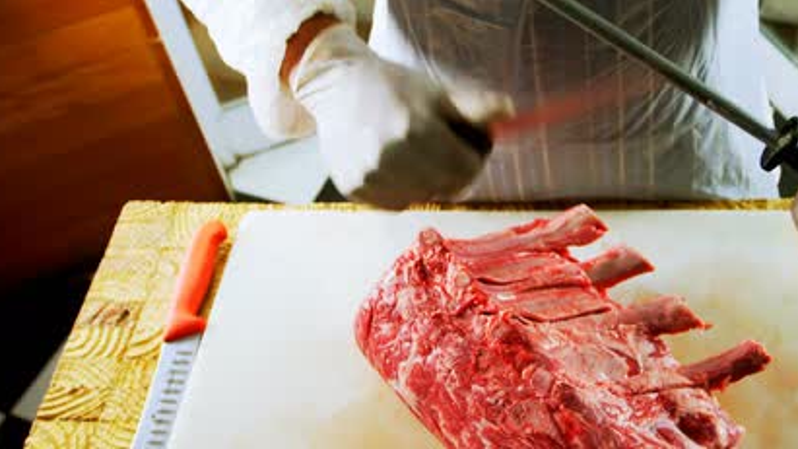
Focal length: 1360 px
Query: Report the point-to-point distance between the white latex glove near (389,123) and the red knife handle near (195,282). I need it in centimetres. No need to be exact. Reply in plain English.
Result: The red knife handle near (195,282) lies at a distance from the white latex glove near (389,123) of about 23 centimetres.
Query: Tell me how far into the scene the white latex glove near (389,123) sits, measured from the camera. I need it in centimetres. No need to be exact. Reply in plain English.
Result: The camera sees the white latex glove near (389,123) at a depth of 88 centimetres.
Query: the camera and the red knife handle near (195,282) more than 41 centimetres apart?
Result: yep
Query: How far from the camera would you say the surface at (585,292) is? I need it in centimetres. No need to be exact. Reply in plain English.
Result: The distance between the lens and the surface at (585,292) is 96 centimetres.
Query: From the camera, how far is the surface at (315,59)? I need it in centimetres. No need to be exact. Reply in plain English.
Result: The depth of the surface at (315,59) is 94 centimetres.
